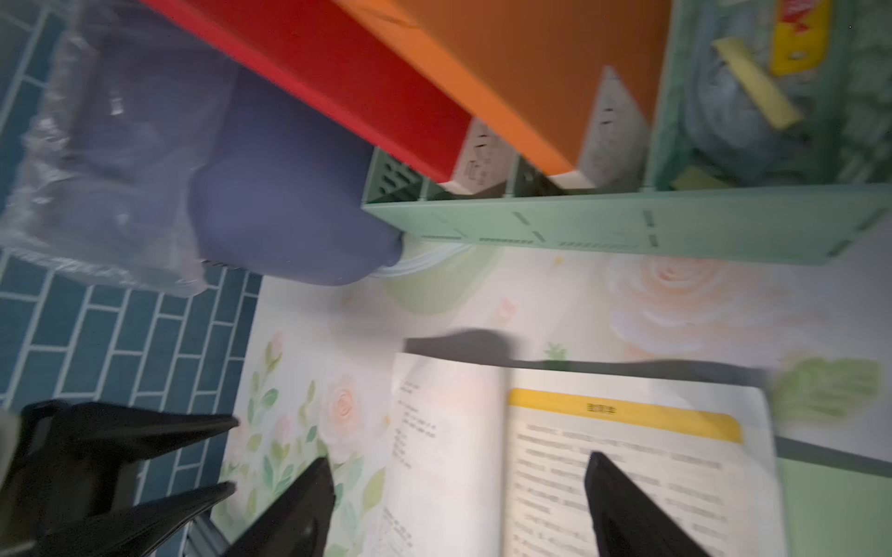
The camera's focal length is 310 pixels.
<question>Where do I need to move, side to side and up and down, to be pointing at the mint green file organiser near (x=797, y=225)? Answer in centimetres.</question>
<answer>Right 16.5 cm; up 4.6 cm.</answer>
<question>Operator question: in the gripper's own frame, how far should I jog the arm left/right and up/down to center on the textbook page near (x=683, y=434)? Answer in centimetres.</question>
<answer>Right 15.0 cm; down 8.1 cm.</answer>
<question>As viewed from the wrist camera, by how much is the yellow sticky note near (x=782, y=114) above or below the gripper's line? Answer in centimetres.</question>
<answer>Up 9.0 cm.</answer>
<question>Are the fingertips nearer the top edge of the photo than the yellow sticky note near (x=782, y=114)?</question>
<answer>No.</answer>
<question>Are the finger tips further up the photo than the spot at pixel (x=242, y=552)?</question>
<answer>Yes.</answer>
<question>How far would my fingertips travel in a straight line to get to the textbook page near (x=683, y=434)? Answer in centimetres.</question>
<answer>About 18.8 cm.</answer>
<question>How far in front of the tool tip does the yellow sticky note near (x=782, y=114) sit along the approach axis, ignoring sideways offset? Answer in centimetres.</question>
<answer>About 15.7 cm.</answer>
